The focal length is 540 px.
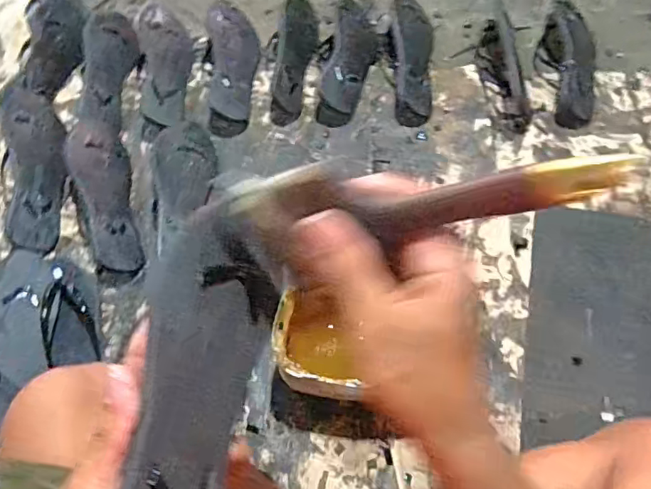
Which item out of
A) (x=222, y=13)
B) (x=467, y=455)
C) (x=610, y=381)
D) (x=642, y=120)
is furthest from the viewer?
(x=222, y=13)

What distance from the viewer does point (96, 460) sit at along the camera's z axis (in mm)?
273

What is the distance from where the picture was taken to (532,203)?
0.799 feet

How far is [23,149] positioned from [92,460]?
1.926ft

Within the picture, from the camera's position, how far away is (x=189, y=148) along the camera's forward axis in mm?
772

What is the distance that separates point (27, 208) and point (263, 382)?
39.0cm

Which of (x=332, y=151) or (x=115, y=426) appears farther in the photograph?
(x=332, y=151)

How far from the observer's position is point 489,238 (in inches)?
28.14

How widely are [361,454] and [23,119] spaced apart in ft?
2.056

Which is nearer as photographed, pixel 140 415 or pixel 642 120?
pixel 140 415

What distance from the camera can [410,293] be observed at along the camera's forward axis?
0.895 feet

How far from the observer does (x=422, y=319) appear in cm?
27.1

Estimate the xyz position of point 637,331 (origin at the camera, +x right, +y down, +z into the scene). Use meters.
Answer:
(0.361, 0.100, 0.643)

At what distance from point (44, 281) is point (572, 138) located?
72.2 centimetres

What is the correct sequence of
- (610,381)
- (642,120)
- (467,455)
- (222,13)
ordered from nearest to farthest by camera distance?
(467,455) → (610,381) → (642,120) → (222,13)

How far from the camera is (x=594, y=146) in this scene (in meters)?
0.749

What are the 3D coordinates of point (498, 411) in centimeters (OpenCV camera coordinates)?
(19.6, 18.9, 62.9)

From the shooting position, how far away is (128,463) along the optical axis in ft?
0.889

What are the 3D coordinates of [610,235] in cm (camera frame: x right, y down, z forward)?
(35.7, -1.2, 69.3)

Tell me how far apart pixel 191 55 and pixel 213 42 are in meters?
0.041

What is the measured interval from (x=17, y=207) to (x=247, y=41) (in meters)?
0.420

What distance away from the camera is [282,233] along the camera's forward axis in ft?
0.947

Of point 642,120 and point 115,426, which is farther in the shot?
point 642,120
